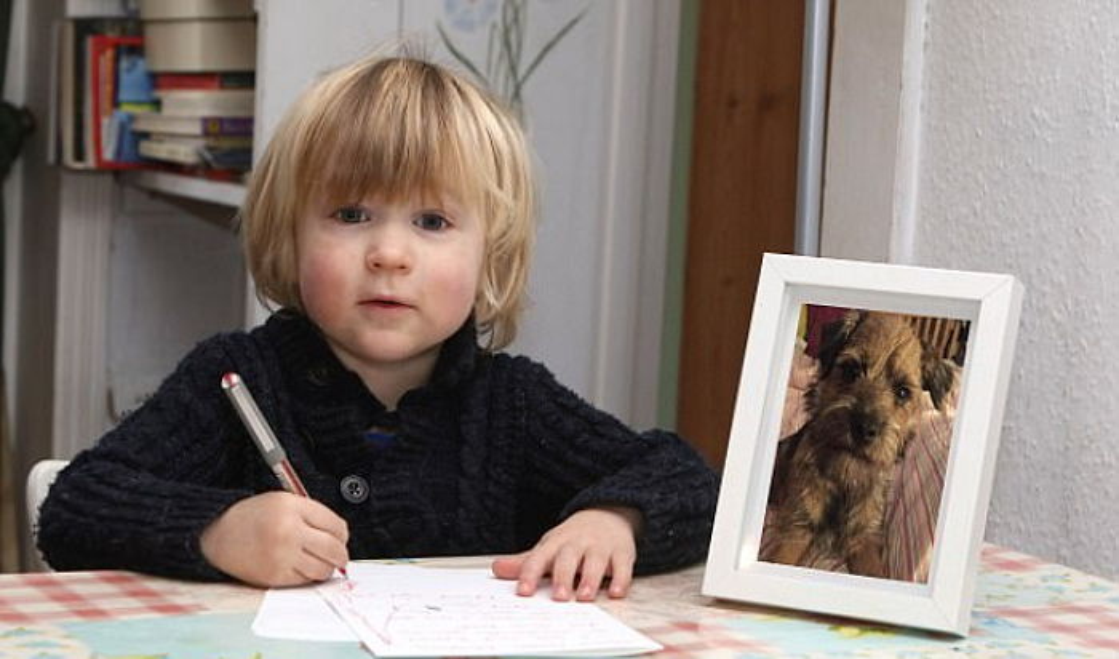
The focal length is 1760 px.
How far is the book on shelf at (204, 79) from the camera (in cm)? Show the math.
Endpoints: (153, 81), (255, 80)
Physical size ≈ 14.3 cm
Size in the image = √((255 - 153)² + (81 - 80)²) = 102 px
Depth = focal length × physical size / size in the image = 1760 × 14.3 / 102 = 246.7 cm
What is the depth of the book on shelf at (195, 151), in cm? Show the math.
Endpoints: (138, 152), (252, 154)
Physical size ≈ 15.9 cm
Size in the image = √((252 - 138)² + (154 - 152)²) = 114 px
Depth = focal length × physical size / size in the image = 1760 × 15.9 / 114 = 245.5 cm
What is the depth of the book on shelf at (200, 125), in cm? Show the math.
Endpoints: (133, 122), (253, 127)
Physical size ≈ 16.8 cm
Size in the image = √((253 - 133)² + (127 - 122)²) = 120 px
Depth = focal length × physical size / size in the image = 1760 × 16.8 / 120 = 246.4 cm
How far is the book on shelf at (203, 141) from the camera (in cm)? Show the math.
Endpoints: (141, 138), (252, 141)
Physical size ≈ 15.4 cm
Size in the image = √((252 - 141)² + (141 - 138)²) = 111 px
Depth = focal length × physical size / size in the image = 1760 × 15.4 / 111 = 244.2 cm
